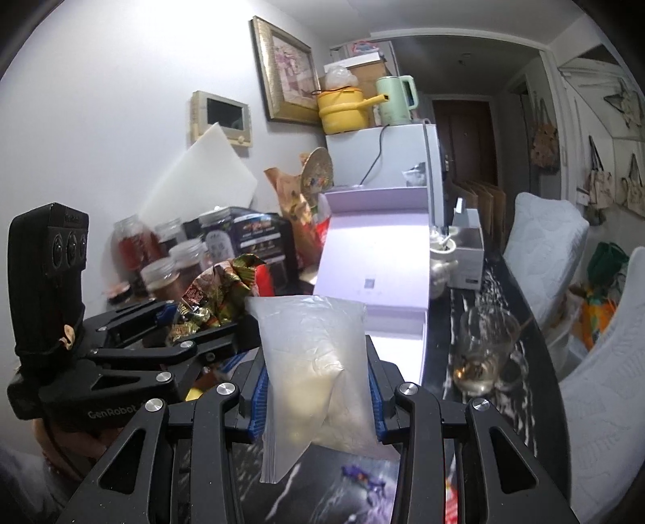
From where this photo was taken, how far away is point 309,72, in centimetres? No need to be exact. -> Around 92 centimetres
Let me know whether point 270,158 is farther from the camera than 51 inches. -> No
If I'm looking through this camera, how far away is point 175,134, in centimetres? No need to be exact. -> Around 46 centimetres
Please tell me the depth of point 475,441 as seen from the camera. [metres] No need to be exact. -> Around 0.05 metres
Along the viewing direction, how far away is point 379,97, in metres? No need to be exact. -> Around 0.77 metres
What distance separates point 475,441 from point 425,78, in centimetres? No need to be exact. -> Around 329 centimetres
